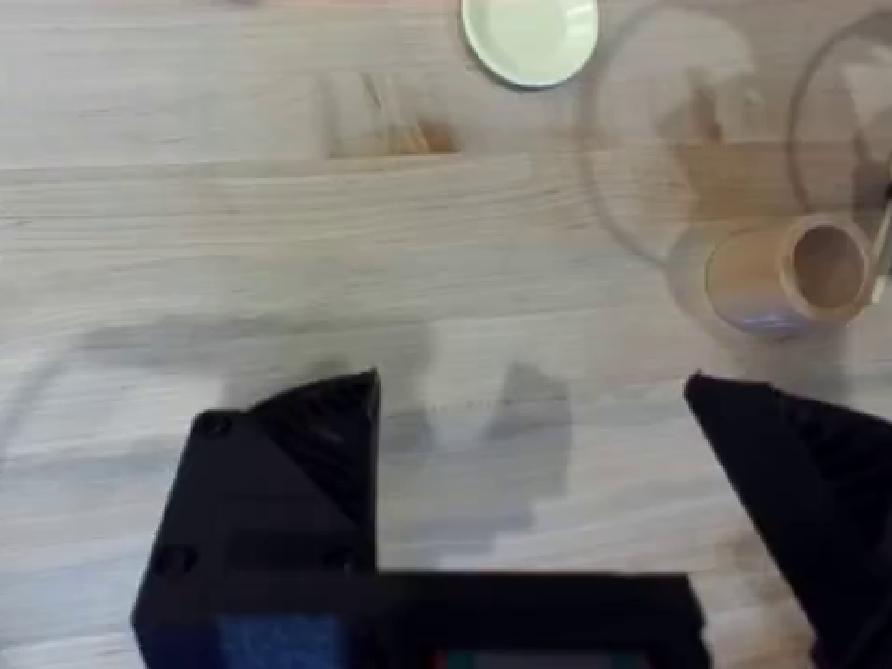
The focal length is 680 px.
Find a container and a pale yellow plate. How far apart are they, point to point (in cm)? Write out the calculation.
Container: at (788, 275), depth: about 34.6 cm
Pale yellow plate: at (530, 34), depth: about 37.9 cm
Difference across the image: about 18.6 cm
Depth difference = 37.9 - 34.6 = 3.3 cm
Straight-line distance = sqrt(difference across the image^2 + depth difference^2) = sqrt(18.6^2 + 3.3^2) = 18.9 cm
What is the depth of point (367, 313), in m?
0.36
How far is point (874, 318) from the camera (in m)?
0.42
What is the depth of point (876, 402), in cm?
41.9
